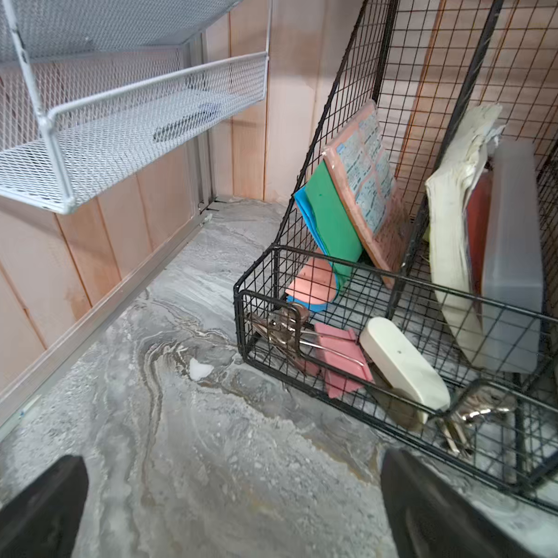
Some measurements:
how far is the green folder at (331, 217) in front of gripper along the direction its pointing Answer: 20.0cm
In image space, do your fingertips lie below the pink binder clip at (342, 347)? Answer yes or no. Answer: Yes
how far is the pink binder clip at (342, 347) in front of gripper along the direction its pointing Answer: 12.1cm
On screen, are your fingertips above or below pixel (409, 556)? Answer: Above
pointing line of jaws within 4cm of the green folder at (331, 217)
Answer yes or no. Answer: No
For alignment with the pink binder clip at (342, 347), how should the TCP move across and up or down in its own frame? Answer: Right by 7.8cm; down by 5.4cm
